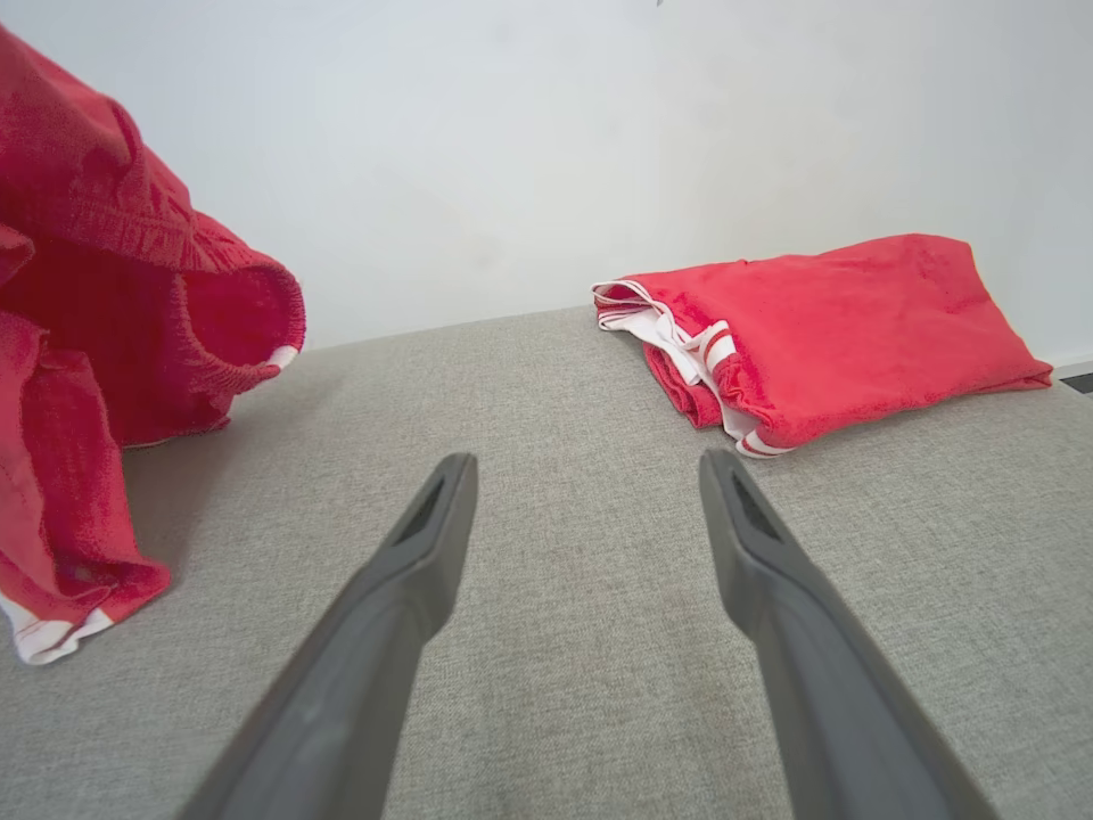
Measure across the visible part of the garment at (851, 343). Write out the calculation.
Physical size ≈ 19.7 cm
Endpoints: (653, 373), (1005, 320)
Size in the image = √((1005 − 653)² + (373 − 320)²) = 356 px
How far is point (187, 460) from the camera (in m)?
0.275
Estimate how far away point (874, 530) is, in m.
0.210
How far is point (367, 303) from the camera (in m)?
0.567
